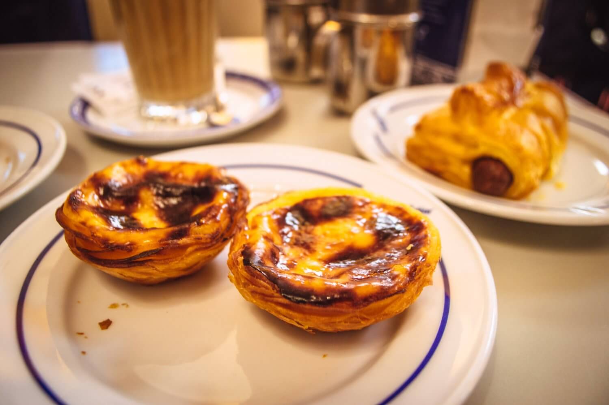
Distance of the puff pastry roll from the lens? Answer: 29.4 cm
is the point at 484,45 more distant from the lens than the golden brown pastry at pixel 333,257
Reply YES or NO. Answer: YES
Find the depth of the point at 68,294. Answer: 23.1 cm
Along the viewing direction, how far away is the point at 523,299? Answer: 24.1 cm
Calculate the distance from the puff pastry roll at pixel 494,134 to the golden brown pastry at pixel 333,257. Answer: 12.5 cm
